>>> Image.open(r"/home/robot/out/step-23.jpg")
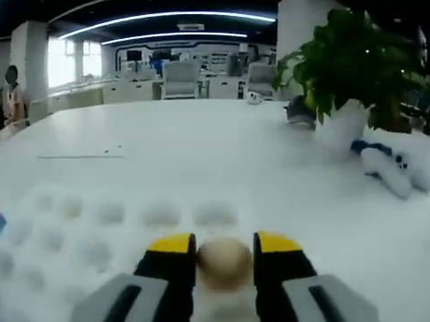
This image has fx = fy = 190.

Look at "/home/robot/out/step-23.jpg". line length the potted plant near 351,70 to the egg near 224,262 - 357 millimetres
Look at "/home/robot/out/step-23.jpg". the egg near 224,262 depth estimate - 96 millimetres
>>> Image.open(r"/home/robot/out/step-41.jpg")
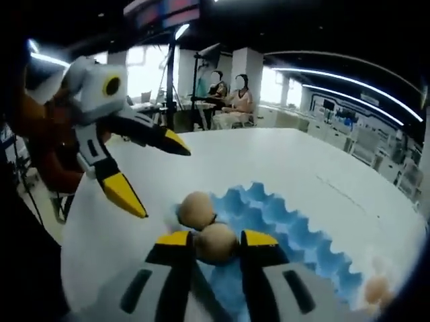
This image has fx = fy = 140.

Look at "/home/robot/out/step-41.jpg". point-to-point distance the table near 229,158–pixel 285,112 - 3003 millimetres
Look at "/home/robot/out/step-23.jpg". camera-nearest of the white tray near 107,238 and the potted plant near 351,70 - The white tray
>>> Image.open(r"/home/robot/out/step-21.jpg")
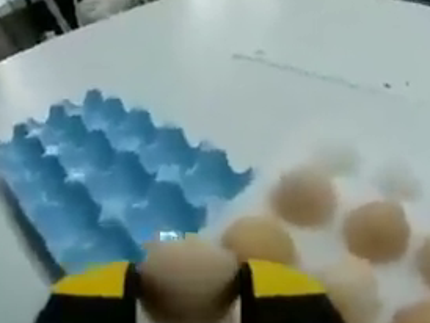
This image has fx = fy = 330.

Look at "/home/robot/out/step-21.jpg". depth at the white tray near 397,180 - 213 millimetres
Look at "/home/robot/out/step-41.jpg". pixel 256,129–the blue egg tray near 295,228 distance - 652 millimetres
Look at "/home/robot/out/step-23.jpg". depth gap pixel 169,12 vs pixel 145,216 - 3175 millimetres
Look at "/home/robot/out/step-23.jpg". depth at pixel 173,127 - 478 millimetres
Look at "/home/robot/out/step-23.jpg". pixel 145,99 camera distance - 2283 millimetres
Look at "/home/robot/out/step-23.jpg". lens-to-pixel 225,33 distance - 5151 millimetres
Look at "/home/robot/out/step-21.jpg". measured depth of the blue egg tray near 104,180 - 242 millimetres
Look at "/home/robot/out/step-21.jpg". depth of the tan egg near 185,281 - 107 millimetres
